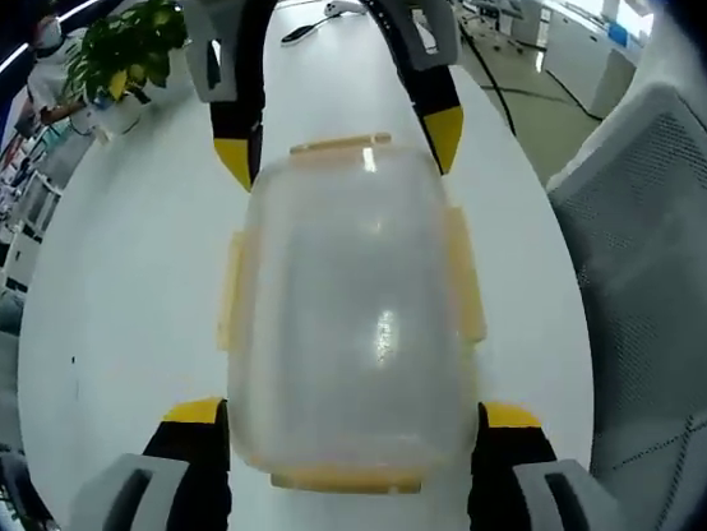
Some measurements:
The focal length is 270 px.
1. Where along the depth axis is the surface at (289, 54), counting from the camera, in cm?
41.8 cm
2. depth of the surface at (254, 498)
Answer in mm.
135 mm
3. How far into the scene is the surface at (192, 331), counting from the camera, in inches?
7.8 in
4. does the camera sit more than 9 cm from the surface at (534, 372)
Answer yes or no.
yes
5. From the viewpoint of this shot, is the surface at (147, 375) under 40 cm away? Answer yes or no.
yes
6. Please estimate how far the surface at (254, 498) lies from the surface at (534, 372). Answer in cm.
22.5 cm
